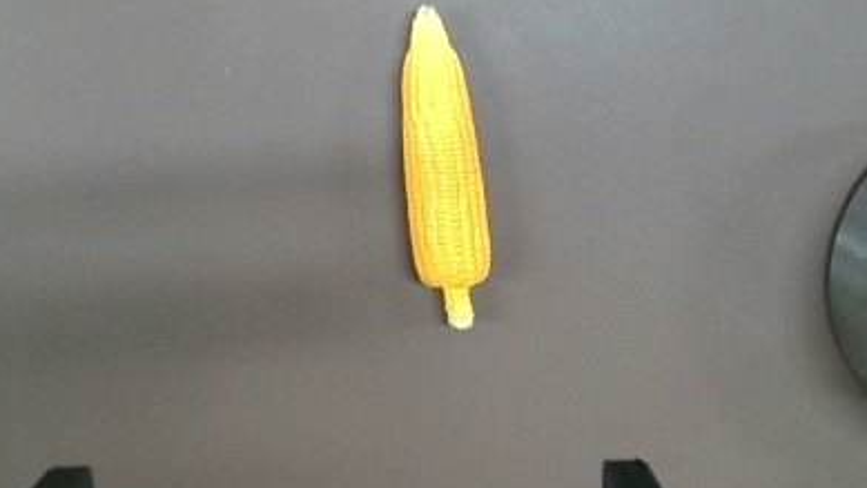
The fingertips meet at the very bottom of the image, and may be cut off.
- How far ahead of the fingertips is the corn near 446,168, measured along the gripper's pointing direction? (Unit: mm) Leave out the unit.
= 378
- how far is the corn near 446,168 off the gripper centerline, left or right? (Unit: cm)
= 3.8 right
